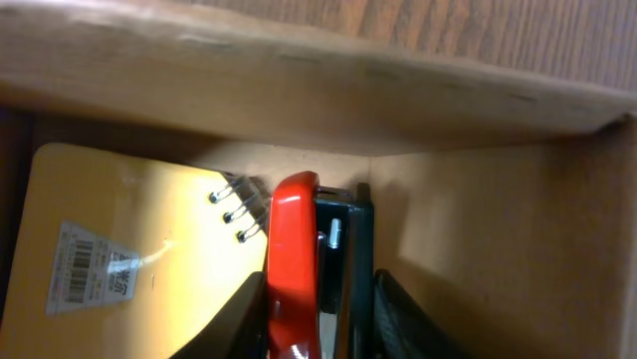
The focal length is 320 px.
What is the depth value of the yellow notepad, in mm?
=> Roughly 113 millimeters from the viewpoint.
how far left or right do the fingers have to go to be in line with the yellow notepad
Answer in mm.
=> Close to 64 millimeters left.
